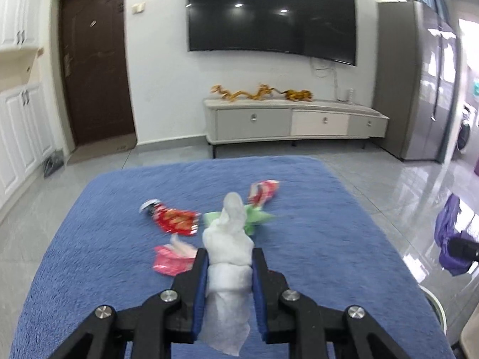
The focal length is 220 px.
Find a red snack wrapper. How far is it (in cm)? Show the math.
Pixel: (173, 221)
Edge pixels: (164, 231), (172, 208)
Apparent size = √((172 − 164)² + (231 − 208)²) = 24 px
Physical size ≈ 3.8 cm
Depth = focal length × physical size / apparent size = 220 × 3.8 / 24 = 34.8 cm
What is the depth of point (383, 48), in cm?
144.1
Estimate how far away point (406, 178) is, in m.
1.403
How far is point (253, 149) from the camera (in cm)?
176.5
